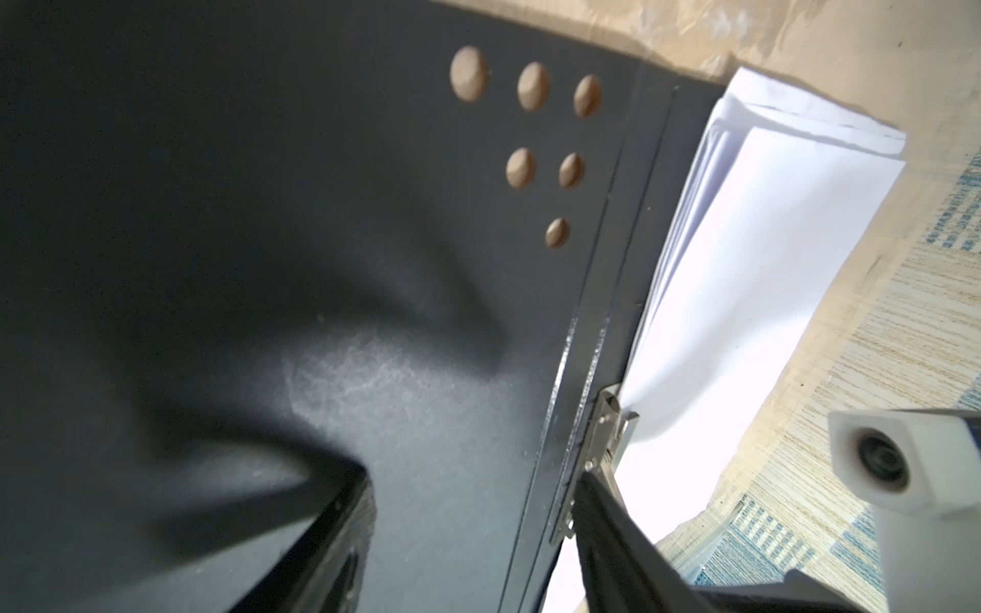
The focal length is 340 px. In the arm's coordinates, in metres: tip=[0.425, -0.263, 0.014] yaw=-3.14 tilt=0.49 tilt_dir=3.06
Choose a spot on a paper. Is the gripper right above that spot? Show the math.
Paper: at (795, 167)
Spot straight below the gripper: (462, 475)
Offset right in the picture ≈ 0.129 m
Offset up in the picture ≈ 0.070 m
Picture right, in the arm's axes = (cos(yaw), sin(yaw)) = (cos(-3.14), sin(-3.14)) = (-1.000, -0.002)
Picture up, in the arm's axes = (-sin(yaw), cos(yaw)) = (0.002, -1.000)
Move = offset right * picture right + offset up * picture up = 0.129 * (-1.000, -0.002) + 0.070 * (0.002, -1.000) = (-0.129, -0.070) m
New position = tip + move = (0.425, -0.263) + (-0.129, -0.070) = (0.296, -0.333) m
Distance to move = sqrt((-0.129)^2 + (-0.070)^2) = 0.147 m
Lined up (within 0.02 m)? 0.147 >= 0.02, so no
